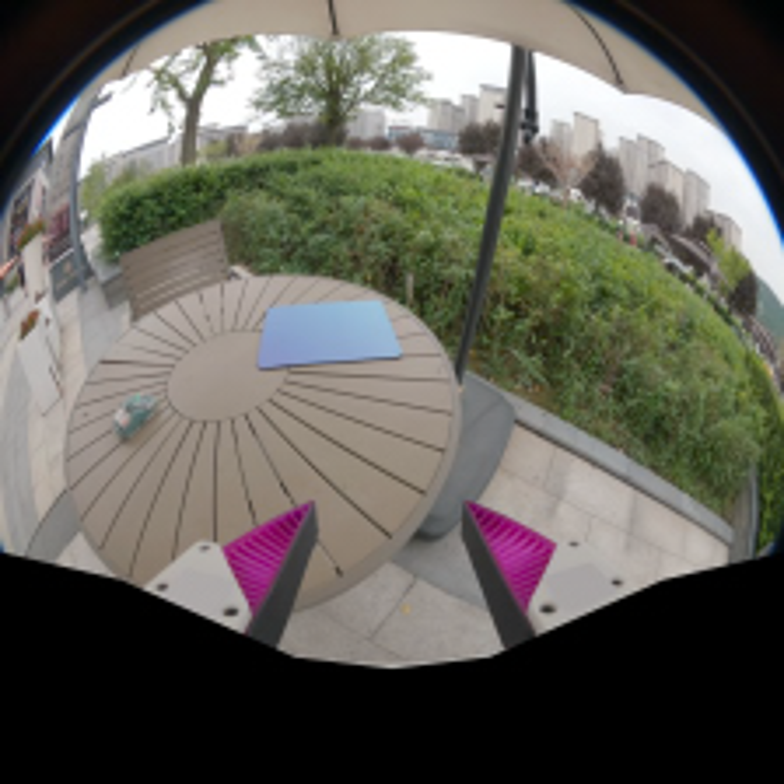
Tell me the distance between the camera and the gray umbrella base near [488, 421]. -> 133.7 centimetres
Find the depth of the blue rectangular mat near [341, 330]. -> 59.1 centimetres
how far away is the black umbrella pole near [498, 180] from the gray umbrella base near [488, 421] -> 99.8 centimetres
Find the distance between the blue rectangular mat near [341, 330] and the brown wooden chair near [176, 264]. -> 93.6 centimetres
